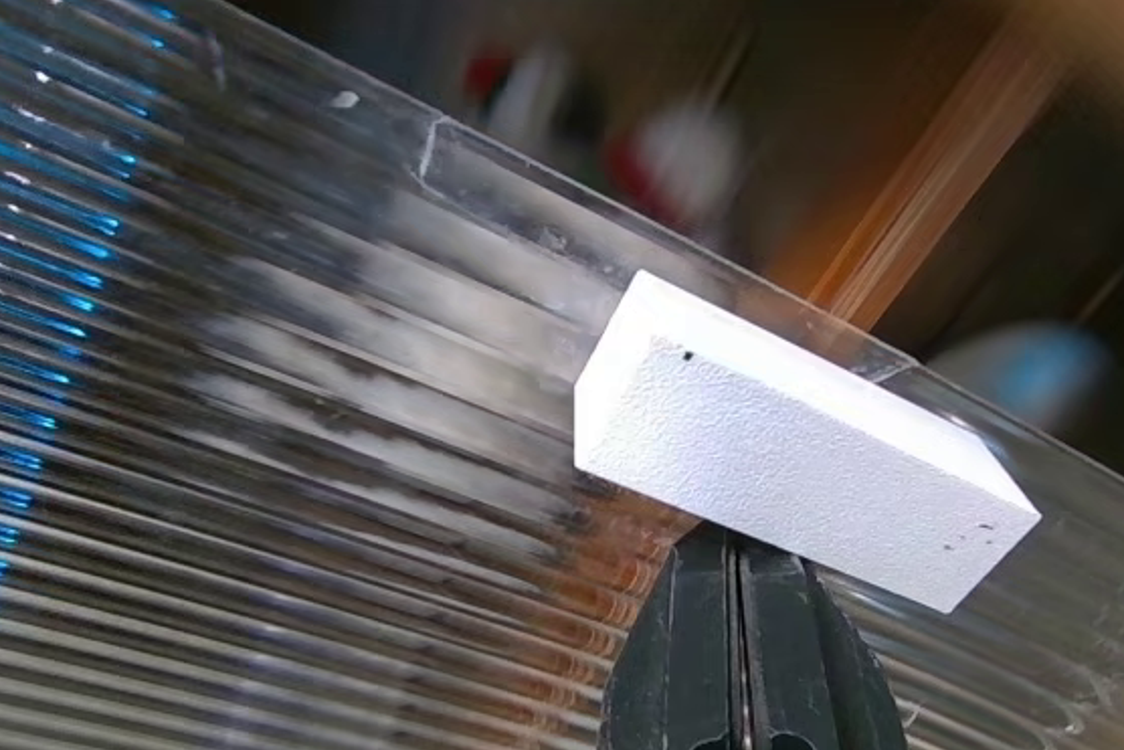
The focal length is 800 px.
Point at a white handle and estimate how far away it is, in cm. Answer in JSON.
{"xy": [799, 437], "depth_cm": 9.6}
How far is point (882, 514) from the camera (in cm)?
10.3
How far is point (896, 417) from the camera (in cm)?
10.8
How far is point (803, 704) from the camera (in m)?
0.076
